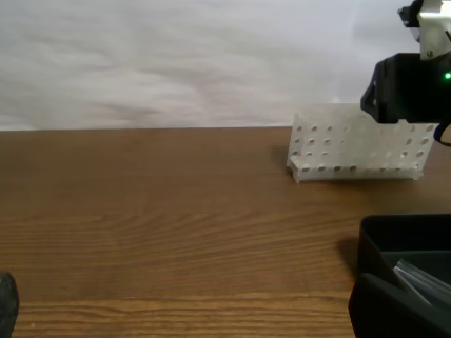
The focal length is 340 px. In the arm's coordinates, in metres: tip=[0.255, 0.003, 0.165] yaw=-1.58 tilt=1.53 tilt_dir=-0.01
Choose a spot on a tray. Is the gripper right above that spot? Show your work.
Tray: at (442, 236)
Spot straight below the gripper: below the image
Error right in the image ≈ 0.257 m
Error up in the image ≈ 0.206 m
Image right, in the arm's axes = (cos(yaw), sin(yaw)) = (cos(-1.58), sin(-1.58)) = (-0.009, -1.000)
Image up, in the arm's axes = (-sin(yaw), cos(yaw)) = (1.000, -0.009)
Move = error right × image right + error up × image up = 0.257 × (-0.009, -1.000) + 0.206 × (1.000, -0.009) = (0.204, -0.259) m
Goal = tip + move = (0.255, 0.003) + (0.204, -0.259) = (0.459, -0.256) m
Length of the move = √(0.204² + (-0.259)²) = 0.330 m
Lined up (within 0.02 m)? 0.330 ≥ 0.02, so no
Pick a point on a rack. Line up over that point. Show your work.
Rack: at (359, 147)
Spot straight below the gripper: below the image
Error right in the image ≈ 0.227 m
Error up in the image ≈ 0.347 m
Image right, in the arm's axes = (cos(yaw), sin(yaw)) = (cos(-1.58), sin(-1.58)) = (-0.009, -1.000)
Image up, in the arm's axes = (-sin(yaw), cos(yaw)) = (1.000, -0.009)
Move = error right × image right + error up × image up = 0.227 × (-0.009, -1.000) + 0.347 × (1.000, -0.009) = (0.345, -0.230) m
Goal = tip + move = (0.255, 0.003) + (0.345, -0.230) = (0.600, -0.227) m
Length of the move = √(0.345² + (-0.230)²) = 0.415 m
Lined up to begin with (within 0.02 m)? 0.415 ≥ 0.02, so no
